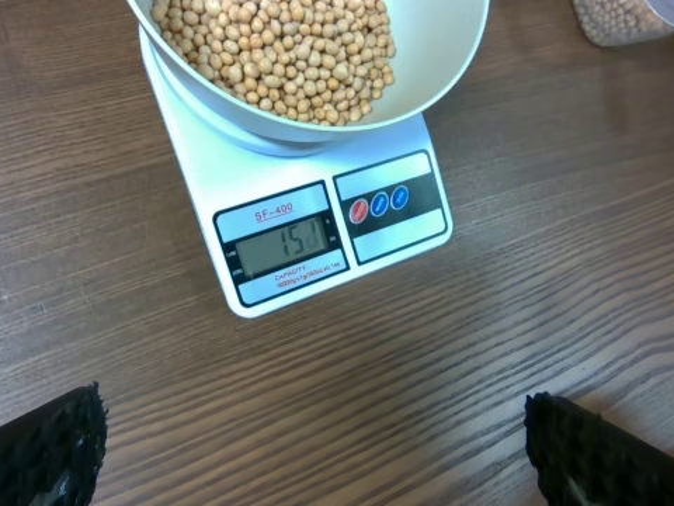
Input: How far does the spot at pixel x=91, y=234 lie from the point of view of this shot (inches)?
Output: 9.5 inches
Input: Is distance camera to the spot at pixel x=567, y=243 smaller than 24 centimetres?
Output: no
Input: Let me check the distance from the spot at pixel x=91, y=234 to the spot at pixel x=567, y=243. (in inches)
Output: 12.7 inches
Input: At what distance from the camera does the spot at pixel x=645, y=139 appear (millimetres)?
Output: 381 millimetres
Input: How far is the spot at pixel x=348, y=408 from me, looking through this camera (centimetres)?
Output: 28.0 centimetres
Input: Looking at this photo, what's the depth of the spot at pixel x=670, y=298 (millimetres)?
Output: 375 millimetres
